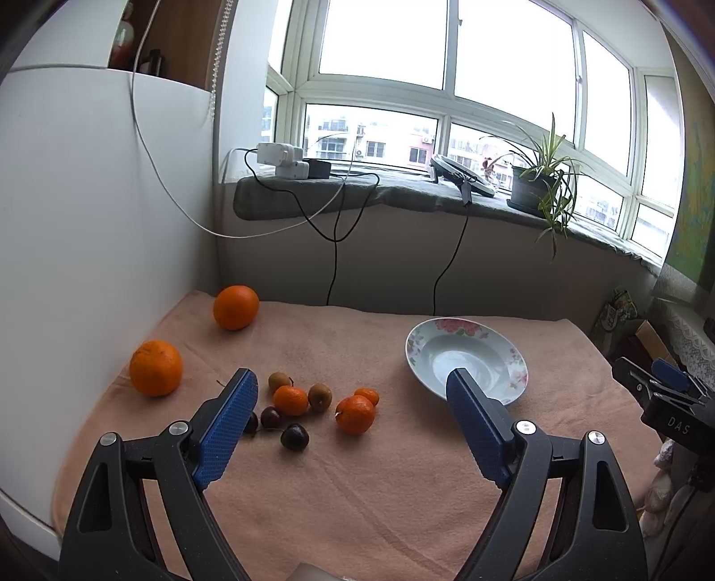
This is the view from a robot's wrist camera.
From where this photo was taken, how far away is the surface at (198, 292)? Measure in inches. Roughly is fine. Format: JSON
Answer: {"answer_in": 18}
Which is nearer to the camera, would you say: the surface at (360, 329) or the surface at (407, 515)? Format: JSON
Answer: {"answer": "surface at (407, 515)"}
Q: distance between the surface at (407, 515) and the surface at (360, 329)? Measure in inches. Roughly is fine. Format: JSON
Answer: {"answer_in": 11}
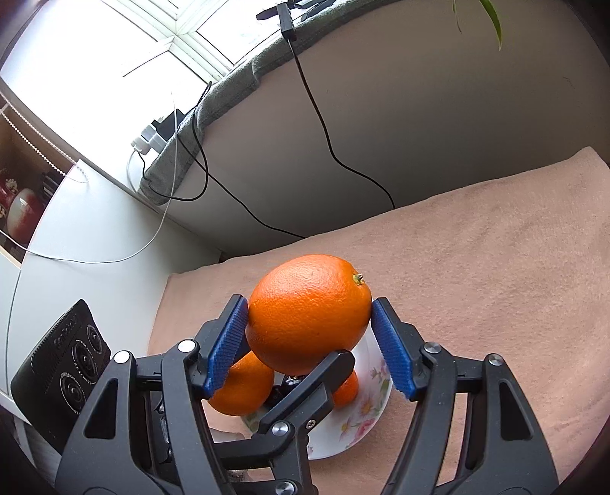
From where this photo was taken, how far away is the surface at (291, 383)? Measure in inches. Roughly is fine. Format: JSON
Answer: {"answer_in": 7}
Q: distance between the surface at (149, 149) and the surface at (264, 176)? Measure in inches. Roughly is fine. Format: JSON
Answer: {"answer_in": 11}
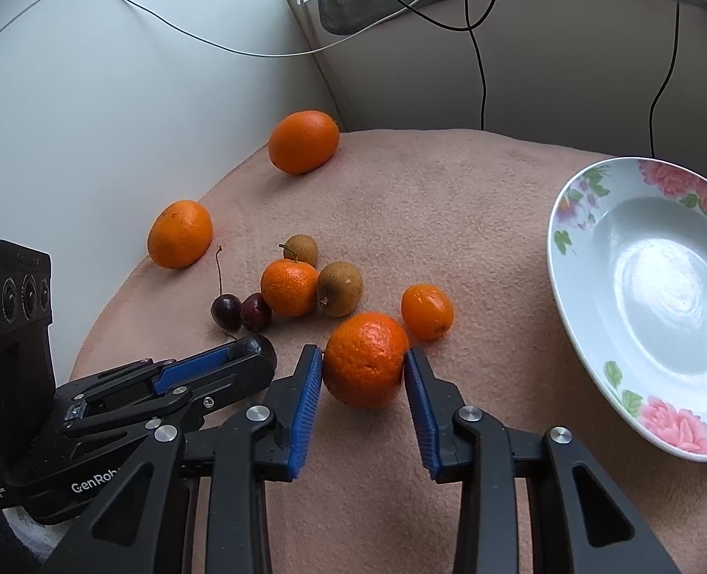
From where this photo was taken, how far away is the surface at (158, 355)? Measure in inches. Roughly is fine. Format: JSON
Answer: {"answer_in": 8}
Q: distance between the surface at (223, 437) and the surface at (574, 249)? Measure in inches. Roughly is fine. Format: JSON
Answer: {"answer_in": 6}
